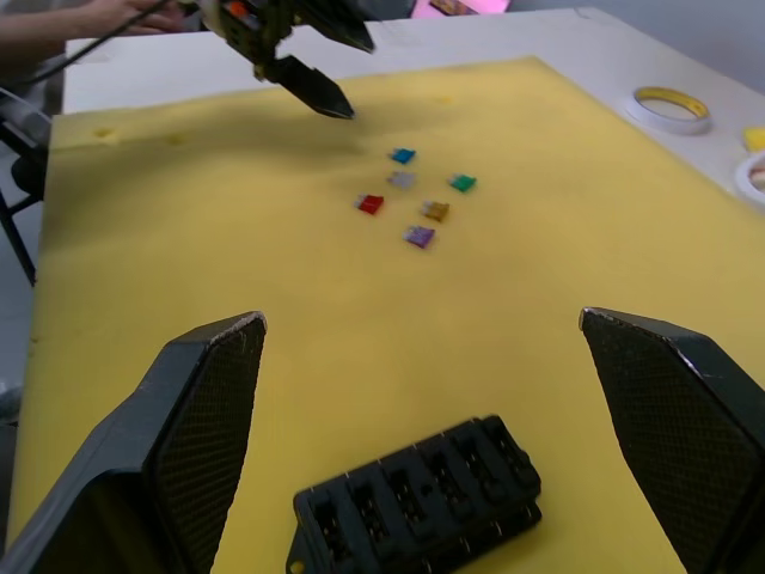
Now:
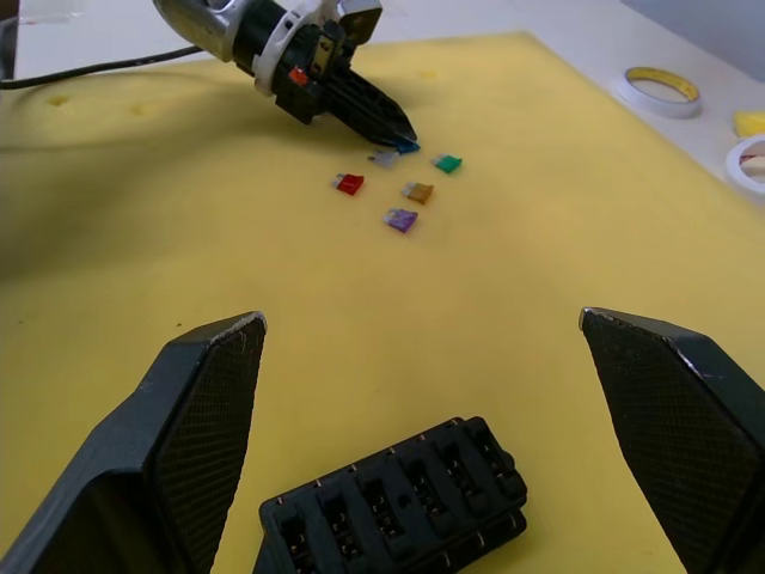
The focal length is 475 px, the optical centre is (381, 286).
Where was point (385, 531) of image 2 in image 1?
[409, 516]
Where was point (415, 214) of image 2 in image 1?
[432, 231]
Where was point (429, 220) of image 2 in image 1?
[446, 236]
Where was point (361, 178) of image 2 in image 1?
[381, 199]
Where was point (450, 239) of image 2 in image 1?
[465, 254]
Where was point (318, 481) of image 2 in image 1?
[347, 474]
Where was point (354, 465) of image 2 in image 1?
[380, 460]
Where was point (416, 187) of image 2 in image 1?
[433, 205]
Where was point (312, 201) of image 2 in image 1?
[336, 220]
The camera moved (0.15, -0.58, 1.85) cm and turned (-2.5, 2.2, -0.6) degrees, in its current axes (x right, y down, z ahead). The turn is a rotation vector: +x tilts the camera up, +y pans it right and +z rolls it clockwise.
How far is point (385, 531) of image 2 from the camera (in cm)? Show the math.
Match in image 1: (409, 516)
Lens distortion: small
With the camera's turn undone = (409, 516) rotated by (2.5, -2.2, 0.6) degrees = (388, 491)
Parallax in y = 491 − 531 = -40 px
Pixels from centre = 491 − 286 = 205 px
Depth = (focal length × move down − pixels from centre × move ahead) ÷ parallax = (475 × (-0.58) − 205 × 1.85) ÷ (-40) = (-275.5 − 379.25) ÷ (-40) = -654.75 ÷ (-40) = 16.4 cm
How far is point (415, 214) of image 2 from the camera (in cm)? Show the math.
Match in image 1: (432, 231)
Lens distortion: small
With the camera's turn undone = (432, 231) rotated by (2.5, -2.2, 0.6) degrees = (415, 211)
Parallax in y = 211 − 214 = -3 px, too small to triangulate
Estimated depth ≈ 30.8 cm
